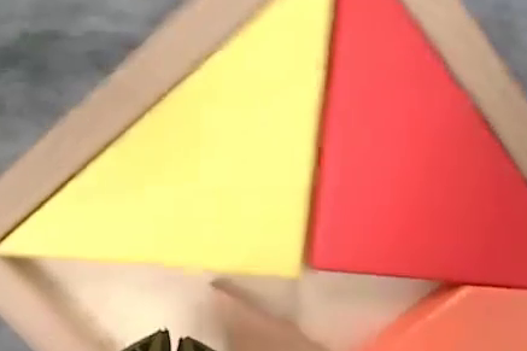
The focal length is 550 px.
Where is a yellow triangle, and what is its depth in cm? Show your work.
Location: (200, 187)
Edge pixels: (158, 103), (301, 263)
Size in pixels = √((301 − 158)² + (263 − 103)²) = 215 px
Actual size ≈ 4.7 cm
Distance = focal length × actual size / size in pixels = 550 × 4.7 / 215 = 12.0 cm
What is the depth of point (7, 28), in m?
0.124
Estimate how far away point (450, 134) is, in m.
0.118
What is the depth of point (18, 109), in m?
0.127
